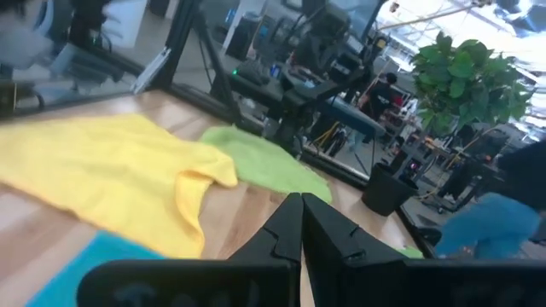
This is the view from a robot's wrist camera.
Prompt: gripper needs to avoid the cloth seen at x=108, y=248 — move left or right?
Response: right

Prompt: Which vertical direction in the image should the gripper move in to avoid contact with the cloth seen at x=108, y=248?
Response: up

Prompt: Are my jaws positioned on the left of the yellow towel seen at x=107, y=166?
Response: No

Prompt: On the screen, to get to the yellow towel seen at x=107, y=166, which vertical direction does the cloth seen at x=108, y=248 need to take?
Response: up

